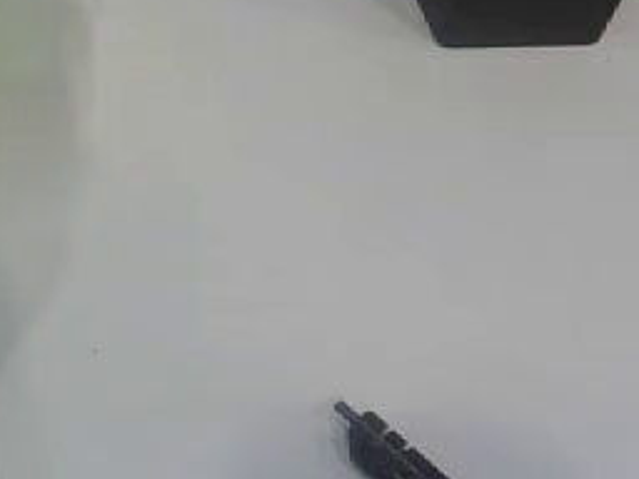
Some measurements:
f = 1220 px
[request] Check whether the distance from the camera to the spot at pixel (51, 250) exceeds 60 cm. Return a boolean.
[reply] False
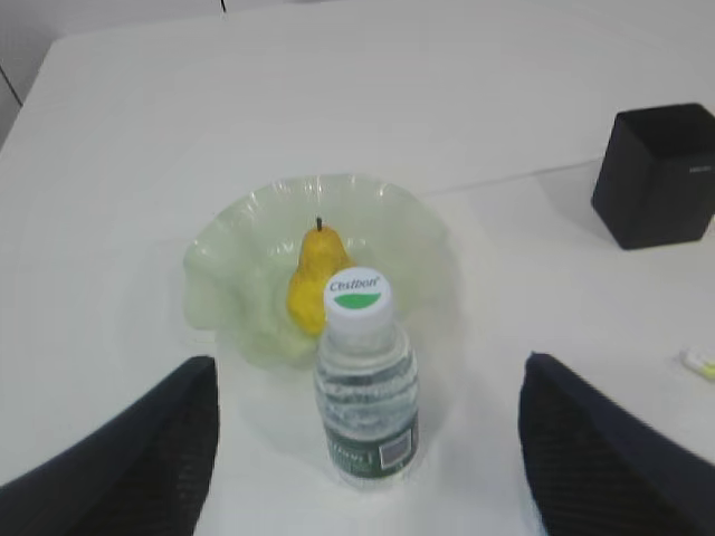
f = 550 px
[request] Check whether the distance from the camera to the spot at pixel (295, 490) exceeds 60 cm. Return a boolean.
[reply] False
